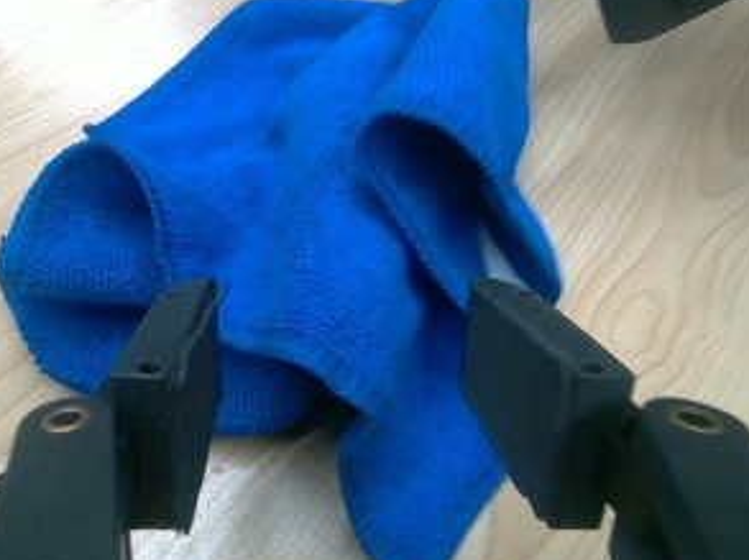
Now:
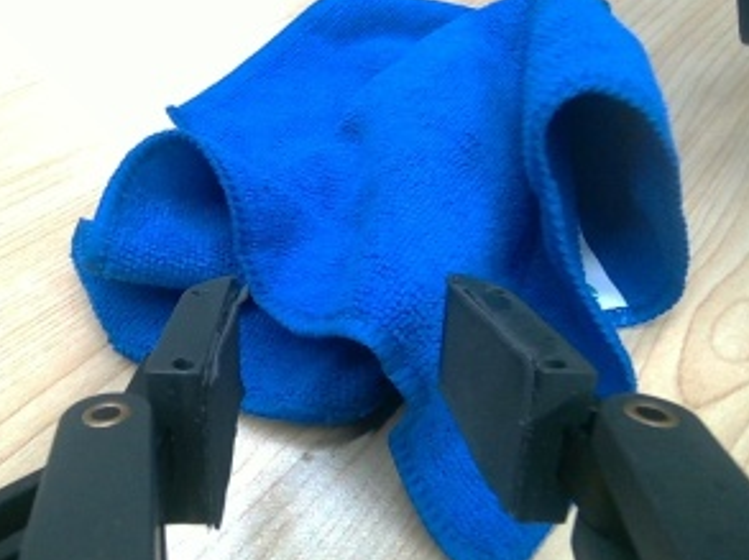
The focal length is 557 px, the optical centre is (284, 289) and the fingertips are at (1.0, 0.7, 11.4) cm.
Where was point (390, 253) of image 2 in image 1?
[318, 266]
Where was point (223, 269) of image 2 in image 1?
[147, 282]
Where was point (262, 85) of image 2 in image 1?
[182, 97]
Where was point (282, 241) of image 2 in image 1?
[210, 249]
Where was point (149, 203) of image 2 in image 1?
[71, 216]
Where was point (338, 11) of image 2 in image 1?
[254, 19]
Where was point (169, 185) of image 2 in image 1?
[91, 197]
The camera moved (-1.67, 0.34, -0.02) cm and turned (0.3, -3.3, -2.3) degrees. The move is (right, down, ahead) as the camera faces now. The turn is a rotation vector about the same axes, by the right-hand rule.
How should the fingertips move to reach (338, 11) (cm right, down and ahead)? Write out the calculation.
Match in image 1: (254, 19)
Lens distortion: small
With the camera's turn undone = (254, 19) rotated by (-0.3, 3.3, 2.3) degrees = (297, 22)
Shift in x = 297 - 338 = -41 px
Pixels from centre = 297 - 284 = 13 px
Depth = (focal length * move right - pixels from centre * move ahead) / shift = (557 * (-1.67) - 13 * (-0.02)) / (-41) = (-930.19 - (-0.26)) / (-41) = -929.93 / (-41) = 22.7 cm
Right of the camera = (x - centre x) * depth / focal length = (338 - 284) * 22.7 / 557 = 2.2 cm
Down from the camera = (y - centre y) * depth / focal length = (11 - 289) * 22.7 / 557 = -11.3 cm
From the fingertips = (right, down, depth) - fingertips = (2.2, -11.3, 22.7) - (1.0, 0.7, 11.4) = (1.2, -12.0, 11.3) cm
If I closed now, would that point be between the fingertips? no
